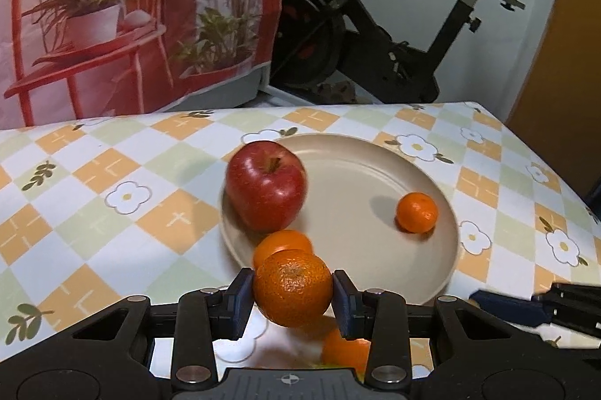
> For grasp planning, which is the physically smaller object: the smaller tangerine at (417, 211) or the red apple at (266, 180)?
The smaller tangerine.
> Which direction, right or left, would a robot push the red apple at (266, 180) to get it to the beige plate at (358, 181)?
Right.
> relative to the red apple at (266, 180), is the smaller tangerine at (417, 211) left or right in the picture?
Right.
